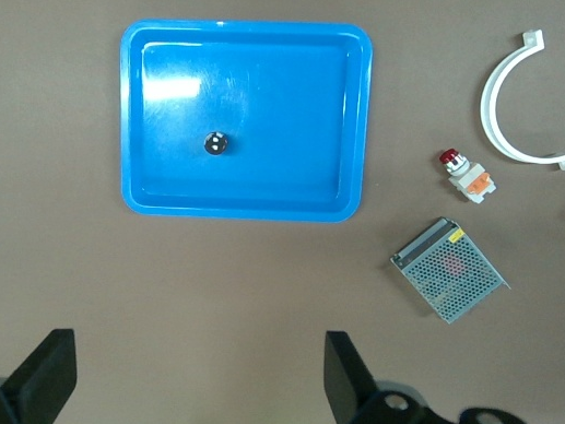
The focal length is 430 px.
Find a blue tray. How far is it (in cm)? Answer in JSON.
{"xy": [282, 86], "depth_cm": 58.9}
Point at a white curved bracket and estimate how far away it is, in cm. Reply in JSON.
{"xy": [534, 36], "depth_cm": 54.4}
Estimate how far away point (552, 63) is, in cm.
57.0
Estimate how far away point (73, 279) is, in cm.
65.0
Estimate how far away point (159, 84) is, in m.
0.594
